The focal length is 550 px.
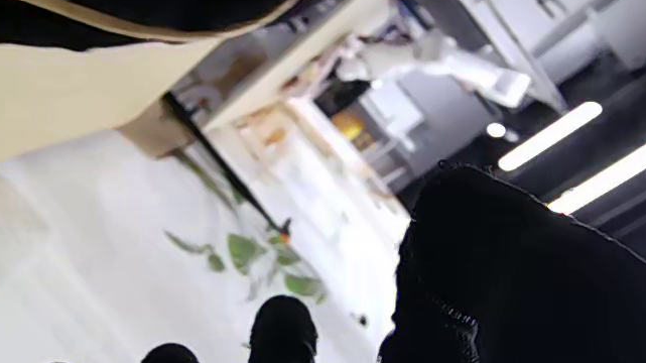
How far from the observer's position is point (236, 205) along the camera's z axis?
1064 millimetres

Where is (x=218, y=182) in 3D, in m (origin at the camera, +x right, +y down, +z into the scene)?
(-0.206, 0.001, 1.059)

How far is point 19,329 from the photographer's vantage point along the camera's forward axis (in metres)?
0.55

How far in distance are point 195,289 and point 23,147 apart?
1.017ft

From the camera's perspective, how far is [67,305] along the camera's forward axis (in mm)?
610

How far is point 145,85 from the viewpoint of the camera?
82.3 centimetres

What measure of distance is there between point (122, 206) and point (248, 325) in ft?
0.87

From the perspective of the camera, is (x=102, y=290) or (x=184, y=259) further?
(x=184, y=259)

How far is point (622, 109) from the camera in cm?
402.0

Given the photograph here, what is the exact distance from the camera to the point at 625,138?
401.0 centimetres

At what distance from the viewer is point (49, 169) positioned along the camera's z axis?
2.394ft

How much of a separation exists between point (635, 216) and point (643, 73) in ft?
3.24

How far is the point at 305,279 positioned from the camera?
3.582 ft

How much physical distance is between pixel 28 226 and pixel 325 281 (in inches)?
25.24

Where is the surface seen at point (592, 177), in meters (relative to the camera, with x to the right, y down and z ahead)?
(1.873, -0.025, 4.040)

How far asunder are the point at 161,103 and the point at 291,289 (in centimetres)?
44.5

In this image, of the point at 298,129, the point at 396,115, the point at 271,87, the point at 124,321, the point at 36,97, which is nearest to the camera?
the point at 36,97

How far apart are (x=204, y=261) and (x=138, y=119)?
31.0 centimetres

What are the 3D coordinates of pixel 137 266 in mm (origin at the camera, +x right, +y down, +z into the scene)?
(-256, 117, 740)

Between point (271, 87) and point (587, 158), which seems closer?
point (271, 87)

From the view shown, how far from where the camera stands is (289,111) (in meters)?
2.20

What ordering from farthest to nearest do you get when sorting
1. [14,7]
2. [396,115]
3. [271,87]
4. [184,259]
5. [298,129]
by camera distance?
[396,115] → [298,129] → [271,87] → [184,259] → [14,7]
